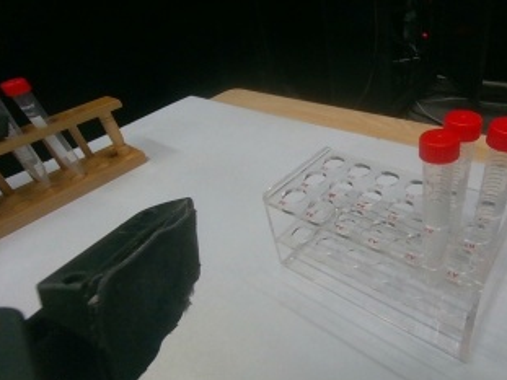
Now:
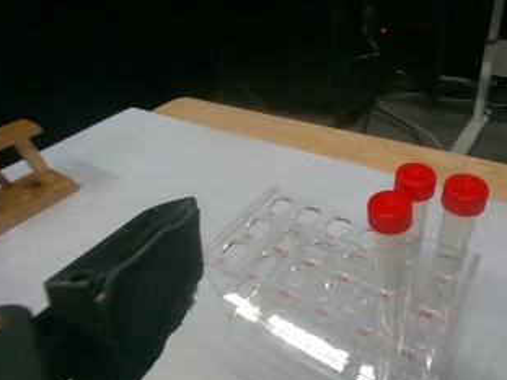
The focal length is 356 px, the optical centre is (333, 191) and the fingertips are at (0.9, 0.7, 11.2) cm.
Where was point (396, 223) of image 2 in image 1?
[444, 153]
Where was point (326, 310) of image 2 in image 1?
[377, 240]
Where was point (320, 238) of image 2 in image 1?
[370, 187]
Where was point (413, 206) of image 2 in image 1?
[460, 144]
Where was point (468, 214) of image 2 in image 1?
out of view
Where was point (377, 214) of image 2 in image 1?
[428, 144]
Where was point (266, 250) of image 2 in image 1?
[321, 195]
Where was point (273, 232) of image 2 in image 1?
[326, 182]
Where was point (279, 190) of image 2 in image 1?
[331, 150]
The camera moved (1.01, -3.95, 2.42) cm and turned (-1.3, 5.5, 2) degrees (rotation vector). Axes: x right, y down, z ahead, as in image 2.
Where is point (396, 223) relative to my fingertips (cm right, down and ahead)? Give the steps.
Same point in image 1: (444, 153)
Lens distortion: small
Corrected for the turn = (444, 153) rotated by (1.3, -5.5, -2) degrees = (406, 143)
Parallax in y = 143 − 223 = -80 px
Pixels from centre = 143 − 191 = -48 px
Depth = (focal length × move down − pixels from centre × move ahead) / parallax = (356 × (-3.95) − (-48) × 2.42) / (-80) = (-1406.2 − (-116.16)) / (-80) = -1290.04 / (-80) = 16.1 cm
Right of the camera = (x − centre x) × depth / focal length = (396 − 333) × 16.1 / 356 = 2.8 cm
Down from the camera = (y − centre y) × depth / focal length = (223 − 191) × 16.1 / 356 = 1.4 cm
Offset = (right, down, depth) − fingertips = (2.8, 1.4, 16.1) − (0.9, 0.7, 11.2) = (1.9, 0.7, 4.9) cm
Would the fingertips close on that exact spot? no
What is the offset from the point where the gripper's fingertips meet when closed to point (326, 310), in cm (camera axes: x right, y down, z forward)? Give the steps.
Same point in image 1: (377, 240)
Lens distortion: small
Corrected for the turn = (377, 240) rotated by (1.3, -5.5, -2) degrees = (344, 231)
Parallax in y = 231 − 310 = -79 px
Pixels from centre = 231 − 191 = 40 px
Depth = (focal length × move down − pixels from centre × move ahead) / parallax = (356 × (-3.95) − 40 × 2.42) / (-79) = (-1406.2 − 96.8) / (-79) = -1503 / (-79) = 19.0 cm
Right of the camera = (x − centre x) × depth / focal length = (326 − 333) × 19.0 / 356 = -0.4 cm
Down from the camera = (y − centre y) × depth / focal length = (310 − 191) × 19.0 / 356 = 6.4 cm
Offset = (right, down, depth) − fingertips = (-0.4, 6.4, 19.0) − (0.9, 0.7, 11.2) = (-1.3, 5.7, 7.8) cm
Would the fingertips close on that exact spot? no
